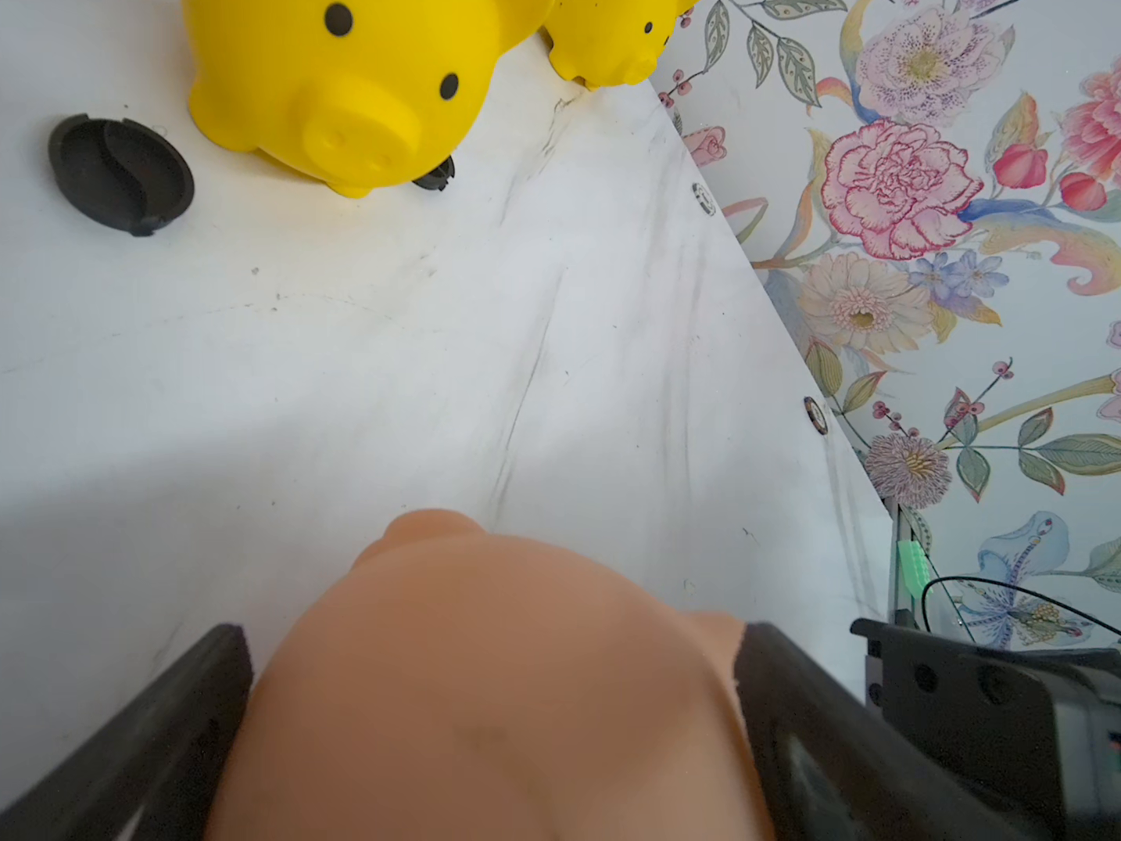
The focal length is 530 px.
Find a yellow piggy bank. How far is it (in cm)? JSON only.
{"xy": [358, 11], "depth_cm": 14.0}
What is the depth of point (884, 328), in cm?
62.4
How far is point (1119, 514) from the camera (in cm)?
53.8
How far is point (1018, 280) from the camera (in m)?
0.55
